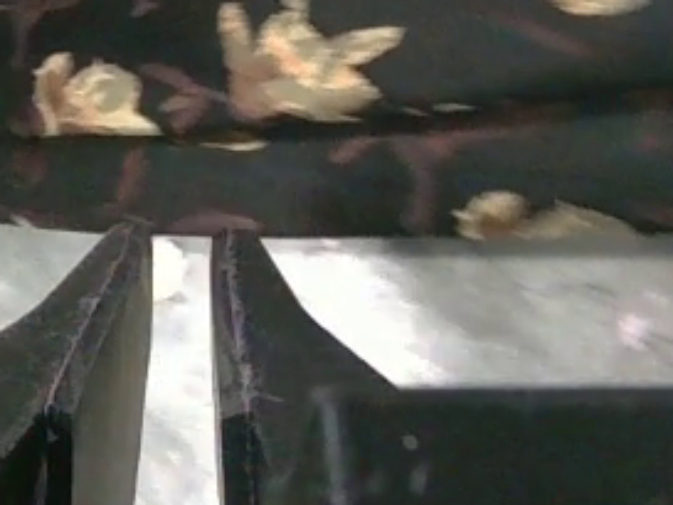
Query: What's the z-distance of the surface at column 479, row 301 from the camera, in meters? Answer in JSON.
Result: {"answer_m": 0.171}
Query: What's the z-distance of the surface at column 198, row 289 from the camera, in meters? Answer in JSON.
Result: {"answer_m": 0.194}
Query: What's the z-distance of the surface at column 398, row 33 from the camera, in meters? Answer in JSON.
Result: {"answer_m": 0.160}
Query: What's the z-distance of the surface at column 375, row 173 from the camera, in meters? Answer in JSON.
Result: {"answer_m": 0.169}
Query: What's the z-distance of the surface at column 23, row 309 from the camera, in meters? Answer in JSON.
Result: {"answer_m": 0.214}
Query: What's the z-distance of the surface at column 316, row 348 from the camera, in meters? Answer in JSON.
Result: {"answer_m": 0.100}
